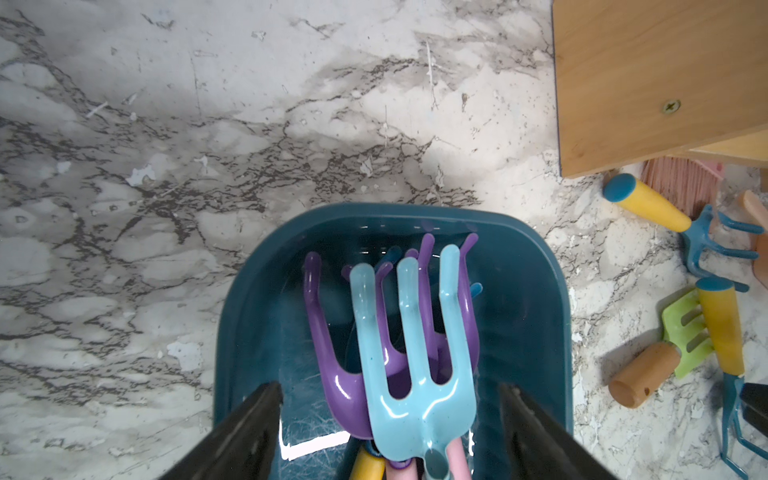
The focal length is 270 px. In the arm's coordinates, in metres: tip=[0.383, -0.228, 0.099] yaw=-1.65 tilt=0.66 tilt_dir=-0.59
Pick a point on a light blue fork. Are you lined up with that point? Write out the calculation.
Light blue fork: pixel (415, 374)
Spot straight below the gripper: (370, 376)
Gap right in the image ~ 0.019 m
Gap up in the image ~ 0.000 m
Image right, in the arm's axes = (cos(yaw), sin(yaw)) = (cos(-1.65), sin(-1.65)) = (-0.079, -0.997)
Image up, in the arm's axes = (-sin(yaw), cos(yaw)) = (0.997, -0.079)
Move = gap right * image right + gap up * image up = 0.019 * (-0.079, -0.997) + 0.000 * (0.997, -0.079) = (-0.002, -0.019) m
New position = tip + move = (0.383, -0.228) + (-0.002, -0.019) = (0.381, -0.247) m
Distance to move = sqrt((-0.002)**2 + (-0.019)**2) = 0.019 m
Lined up (within 0.02 m)? 0.019 < 0.02, so yes
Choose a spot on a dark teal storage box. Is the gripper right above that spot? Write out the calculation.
Dark teal storage box: pixel (535, 316)
Spot straight below the gripper: (370, 376)
Gap right in the image ~ 0.104 m
Gap up in the image ~ 0.017 m
Image right, in the arm's axes = (cos(yaw), sin(yaw)) = (cos(-1.65), sin(-1.65)) = (-0.079, -0.997)
Image up, in the arm's axes = (-sin(yaw), cos(yaw)) = (0.997, -0.079)
Move = gap right * image right + gap up * image up = 0.104 * (-0.079, -0.997) + 0.017 * (0.997, -0.079) = (0.009, -0.105) m
New position = tip + move = (0.383, -0.228) + (0.009, -0.105) = (0.392, -0.333) m
Distance to move = sqrt(0.009**2 + (-0.105)**2) = 0.105 m
Lined up (within 0.02 m)? 0.105 >= 0.02, so no
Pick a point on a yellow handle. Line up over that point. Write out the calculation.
Yellow handle: pixel (649, 206)
Spot straight below the gripper: (370, 376)
Gap right in the image ~ 0.269 m
Gap up in the image ~ 0.097 m
Image right, in the arm's axes = (cos(yaw), sin(yaw)) = (cos(-1.65), sin(-1.65)) = (-0.079, -0.997)
Image up, in the arm's axes = (-sin(yaw), cos(yaw)) = (0.997, -0.079)
Move = gap right * image right + gap up * image up = 0.269 * (-0.079, -0.997) + 0.097 * (0.997, -0.079) = (0.075, -0.276) m
New position = tip + move = (0.383, -0.228) + (0.075, -0.276) = (0.458, -0.504) m
Distance to move = sqrt(0.075**2 + (-0.276)**2) = 0.286 m
Lined up before the move (within 0.02 m)? 0.286 >= 0.02, so no
